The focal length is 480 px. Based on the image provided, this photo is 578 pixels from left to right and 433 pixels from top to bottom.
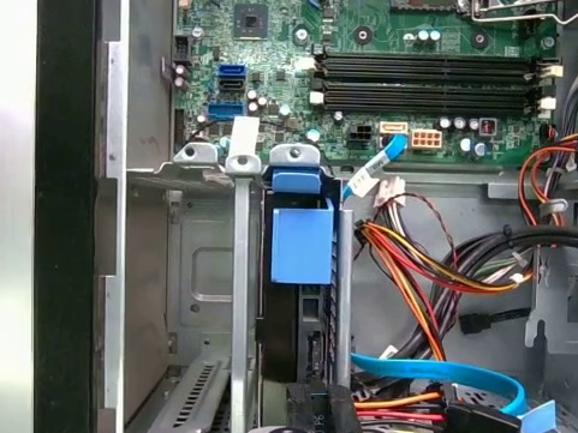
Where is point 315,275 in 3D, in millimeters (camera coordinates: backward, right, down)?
(-166, 9, 21)

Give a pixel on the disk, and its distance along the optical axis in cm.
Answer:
(295,332), 17.1 cm

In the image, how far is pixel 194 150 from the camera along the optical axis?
163mm

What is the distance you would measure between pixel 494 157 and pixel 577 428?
16.8 cm

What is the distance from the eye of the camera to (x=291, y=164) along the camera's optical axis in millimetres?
163

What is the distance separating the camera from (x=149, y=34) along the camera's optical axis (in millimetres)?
263

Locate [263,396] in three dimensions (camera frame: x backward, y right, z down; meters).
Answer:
(-0.171, -0.009, 0.065)

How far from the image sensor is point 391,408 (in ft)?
0.790

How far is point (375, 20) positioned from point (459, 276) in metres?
0.171

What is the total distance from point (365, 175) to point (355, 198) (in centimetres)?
6.1

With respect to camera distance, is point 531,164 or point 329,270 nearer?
point 329,270

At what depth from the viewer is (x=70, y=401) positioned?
0.151 m

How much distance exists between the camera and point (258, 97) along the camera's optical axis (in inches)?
12.00

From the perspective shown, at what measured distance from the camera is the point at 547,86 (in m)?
0.286

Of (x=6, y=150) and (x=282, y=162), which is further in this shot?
(x=6, y=150)

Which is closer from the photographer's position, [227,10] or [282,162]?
[282,162]

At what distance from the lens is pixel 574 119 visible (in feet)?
0.988

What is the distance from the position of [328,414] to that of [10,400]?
28.8 cm
